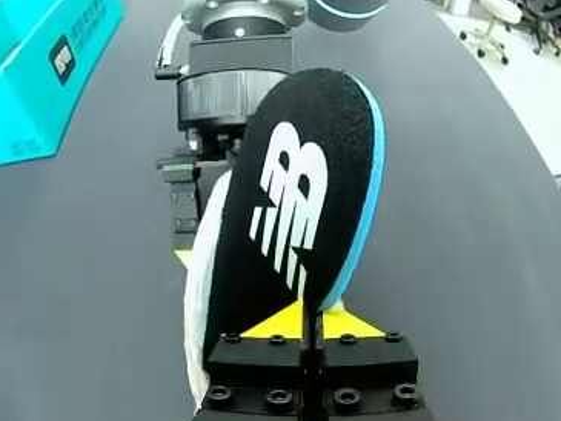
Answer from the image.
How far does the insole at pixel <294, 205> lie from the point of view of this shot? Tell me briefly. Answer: From the lens, the insole at pixel <294, 205> is about 11.3 centimeters away.
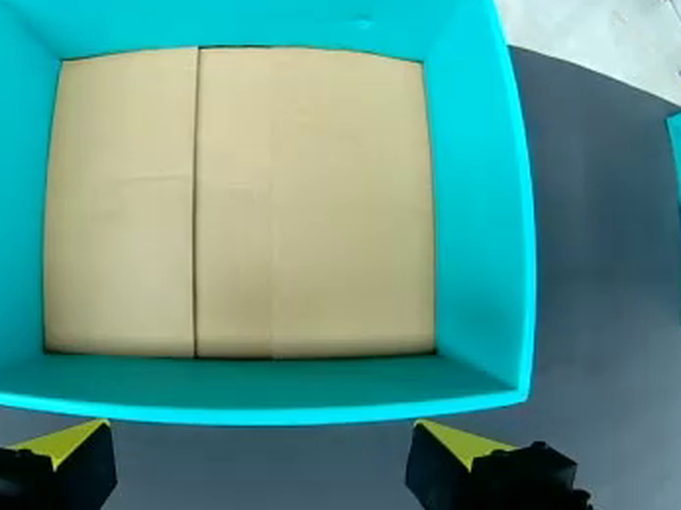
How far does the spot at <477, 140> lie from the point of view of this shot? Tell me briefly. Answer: From the lens, the spot at <477, 140> is about 28.8 centimeters away.
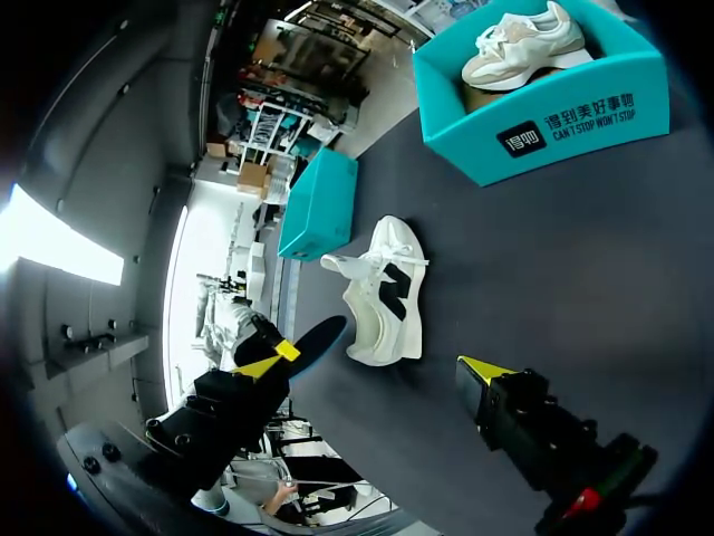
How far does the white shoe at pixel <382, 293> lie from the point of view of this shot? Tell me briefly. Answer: From the lens, the white shoe at pixel <382, 293> is about 38.4 centimeters away.
